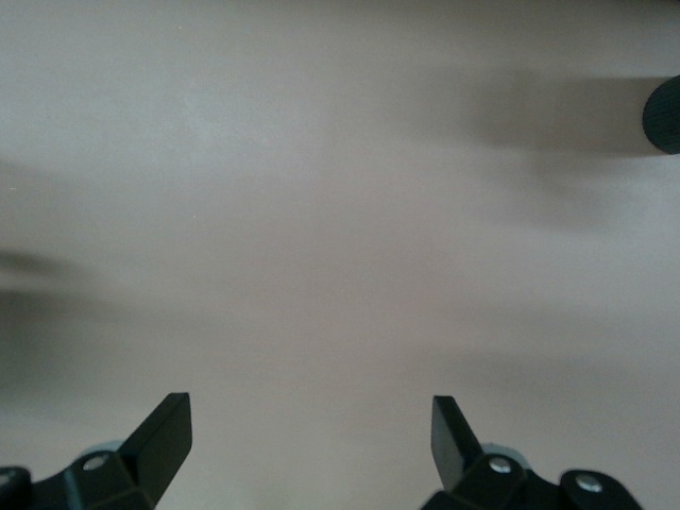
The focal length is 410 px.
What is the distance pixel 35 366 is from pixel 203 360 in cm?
27.7

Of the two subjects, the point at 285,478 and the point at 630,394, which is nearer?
the point at 630,394

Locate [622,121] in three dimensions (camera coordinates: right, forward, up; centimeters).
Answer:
(35.5, 51.7, 17.1)

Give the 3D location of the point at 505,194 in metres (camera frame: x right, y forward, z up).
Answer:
(0.215, 0.543, 0.082)

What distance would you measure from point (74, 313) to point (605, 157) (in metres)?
0.784

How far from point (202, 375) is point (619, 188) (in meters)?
0.639

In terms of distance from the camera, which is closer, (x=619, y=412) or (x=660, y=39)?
(x=660, y=39)

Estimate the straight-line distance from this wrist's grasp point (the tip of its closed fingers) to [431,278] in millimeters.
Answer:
427

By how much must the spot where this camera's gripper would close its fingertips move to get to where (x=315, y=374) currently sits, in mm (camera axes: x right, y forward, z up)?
(-30, 440, -113)

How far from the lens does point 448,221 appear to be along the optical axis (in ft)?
1.820

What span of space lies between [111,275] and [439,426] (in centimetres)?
60.4

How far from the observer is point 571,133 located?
524 mm

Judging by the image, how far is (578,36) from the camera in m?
0.507

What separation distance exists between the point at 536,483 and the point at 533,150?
0.511m

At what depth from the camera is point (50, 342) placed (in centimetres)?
63.4

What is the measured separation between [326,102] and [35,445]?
0.712m

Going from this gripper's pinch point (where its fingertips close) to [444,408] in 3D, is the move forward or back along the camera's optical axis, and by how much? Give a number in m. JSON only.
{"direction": "back", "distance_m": 0.028}

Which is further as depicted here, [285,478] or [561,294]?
[285,478]

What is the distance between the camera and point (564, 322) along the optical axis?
56.1 centimetres

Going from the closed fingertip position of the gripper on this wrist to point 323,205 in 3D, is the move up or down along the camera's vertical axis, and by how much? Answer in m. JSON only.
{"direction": "up", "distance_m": 0.130}

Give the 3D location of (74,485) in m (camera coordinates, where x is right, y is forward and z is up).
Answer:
(-0.065, 0.099, -0.055)

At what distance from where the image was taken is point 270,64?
0.544 meters

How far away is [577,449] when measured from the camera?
1.923 ft

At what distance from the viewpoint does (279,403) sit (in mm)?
616

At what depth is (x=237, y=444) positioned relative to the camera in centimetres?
63.2
